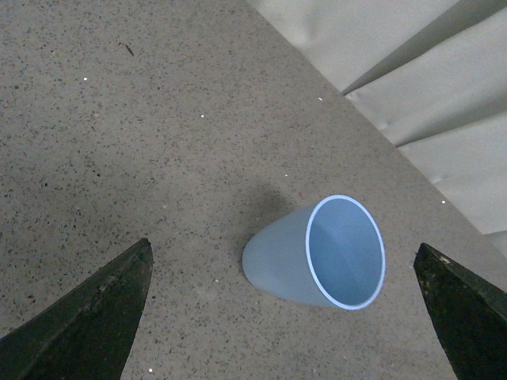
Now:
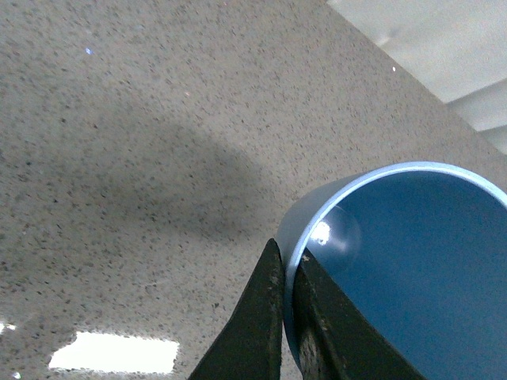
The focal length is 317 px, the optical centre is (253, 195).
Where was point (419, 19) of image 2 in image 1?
[468, 172]
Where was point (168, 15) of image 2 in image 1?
[304, 151]
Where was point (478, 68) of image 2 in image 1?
out of view
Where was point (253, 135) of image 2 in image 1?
hidden
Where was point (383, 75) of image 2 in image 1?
[437, 207]
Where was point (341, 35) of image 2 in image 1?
[407, 173]
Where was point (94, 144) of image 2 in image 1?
[257, 231]
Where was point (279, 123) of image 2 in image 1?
hidden
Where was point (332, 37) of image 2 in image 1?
[401, 175]
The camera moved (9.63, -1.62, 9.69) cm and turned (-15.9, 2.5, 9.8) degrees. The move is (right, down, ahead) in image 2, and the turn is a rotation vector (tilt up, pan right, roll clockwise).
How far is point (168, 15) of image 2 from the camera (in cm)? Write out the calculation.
Same point in image 1: (304, 151)
Lens distortion: small
With the camera's turn undone = (304, 151) rotated by (15.9, -2.5, -9.8) degrees = (277, 48)
Parallax in x = 277 − 168 = 109 px
Pixels from centre = 277 − 253 = 24 px
Depth = (focal length × move right − pixels from centre × move ahead) / parallax = (317 × 9.63 − 24 × 9.69) / 109 = (3052.71 − 232.56) / 109 = 2820.15 / 109 = 25.9 cm
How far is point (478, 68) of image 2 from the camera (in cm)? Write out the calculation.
Same point in image 1: out of view, so can't triangulate
Depth ≈ 41.4 cm
